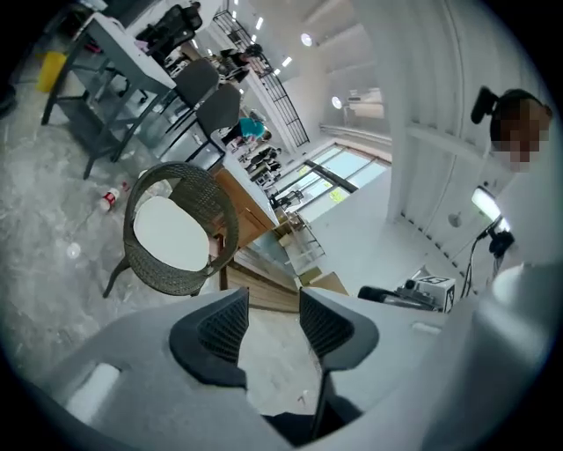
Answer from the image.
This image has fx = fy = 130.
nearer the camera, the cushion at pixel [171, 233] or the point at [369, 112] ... The cushion at pixel [171, 233]
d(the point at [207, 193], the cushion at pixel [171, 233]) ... 0.3 m
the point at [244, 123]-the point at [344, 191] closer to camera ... The point at [244, 123]
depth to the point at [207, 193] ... 0.7 m
